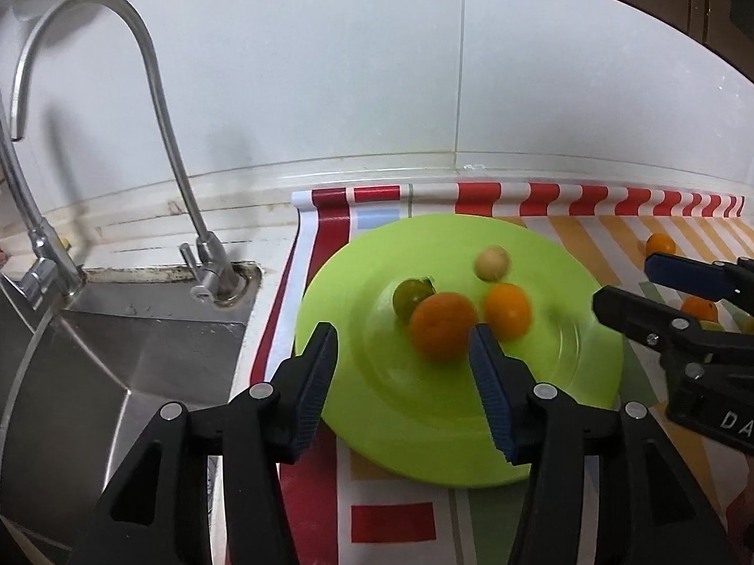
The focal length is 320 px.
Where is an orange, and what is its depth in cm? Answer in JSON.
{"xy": [439, 326], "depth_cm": 17.4}
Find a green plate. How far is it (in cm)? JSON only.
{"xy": [410, 413], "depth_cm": 15.9}
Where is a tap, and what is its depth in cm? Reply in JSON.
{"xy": [219, 284], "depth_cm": 24.5}
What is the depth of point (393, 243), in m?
0.26
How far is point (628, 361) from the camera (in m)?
0.18
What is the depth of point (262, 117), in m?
0.26
